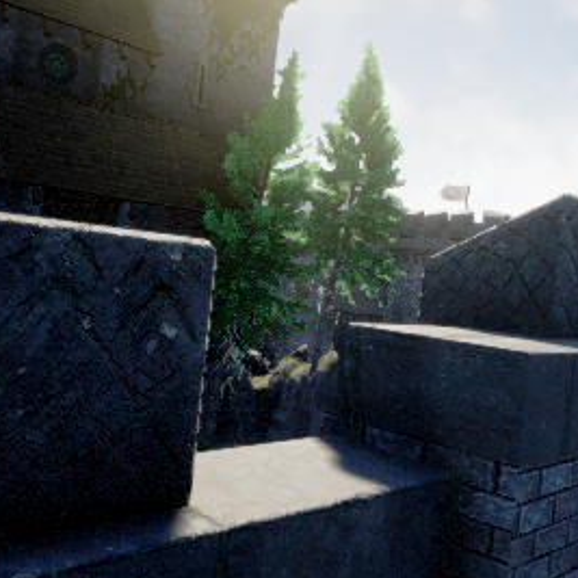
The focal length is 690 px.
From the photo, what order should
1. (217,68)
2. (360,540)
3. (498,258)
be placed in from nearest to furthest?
(360,540), (498,258), (217,68)

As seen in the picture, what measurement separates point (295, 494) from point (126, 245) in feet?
3.98

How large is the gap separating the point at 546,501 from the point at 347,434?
1180 mm

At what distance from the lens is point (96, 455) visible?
2487 millimetres

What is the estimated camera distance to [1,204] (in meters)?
22.9

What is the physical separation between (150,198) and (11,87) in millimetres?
5315

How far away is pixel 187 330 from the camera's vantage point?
2653 mm

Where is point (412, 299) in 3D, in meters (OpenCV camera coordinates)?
(10.15, 0.86, 54.74)

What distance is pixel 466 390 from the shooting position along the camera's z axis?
3.32 metres

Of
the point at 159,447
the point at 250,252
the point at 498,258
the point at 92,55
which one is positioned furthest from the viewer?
the point at 92,55

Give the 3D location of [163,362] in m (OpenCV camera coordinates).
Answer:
(-0.42, 0.26, 2.61)

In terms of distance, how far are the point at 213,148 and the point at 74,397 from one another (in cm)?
2899

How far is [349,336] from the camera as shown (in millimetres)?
4004

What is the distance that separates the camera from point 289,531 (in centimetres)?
266

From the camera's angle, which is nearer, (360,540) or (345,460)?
(360,540)

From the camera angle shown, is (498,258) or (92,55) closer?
(498,258)

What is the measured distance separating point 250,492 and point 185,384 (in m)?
0.58

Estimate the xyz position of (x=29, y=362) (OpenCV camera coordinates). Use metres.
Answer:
(-0.76, 0.22, 2.33)

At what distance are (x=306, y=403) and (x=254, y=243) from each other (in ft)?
24.8

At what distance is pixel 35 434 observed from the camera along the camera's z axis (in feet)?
7.75

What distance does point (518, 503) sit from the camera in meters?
3.09

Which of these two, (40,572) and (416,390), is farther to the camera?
(416,390)

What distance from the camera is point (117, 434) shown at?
8.29ft
